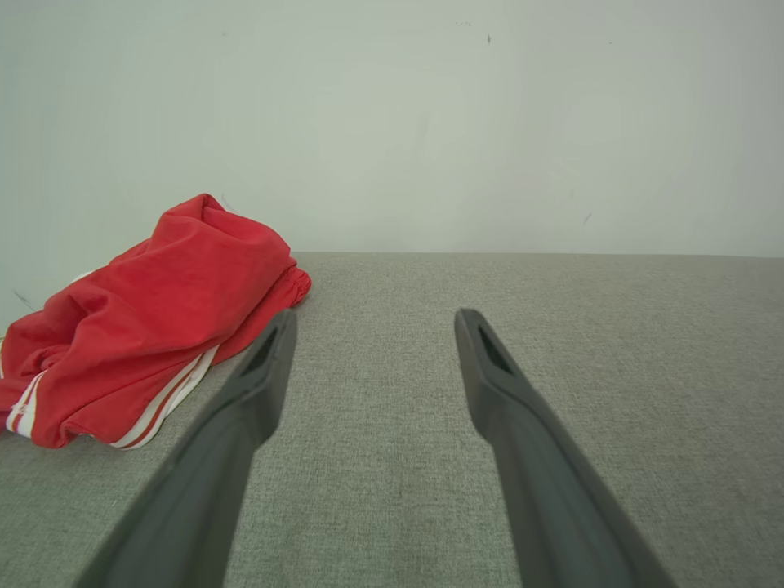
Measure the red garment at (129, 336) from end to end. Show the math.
Real size ≈ 18.8 cm
Edges: (23, 434), (255, 221)
Apparent size = √((255 − 23)² + (434 − 221)²) = 315 px
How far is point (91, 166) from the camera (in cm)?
61.6
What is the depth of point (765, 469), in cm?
19.2
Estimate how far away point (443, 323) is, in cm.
31.2
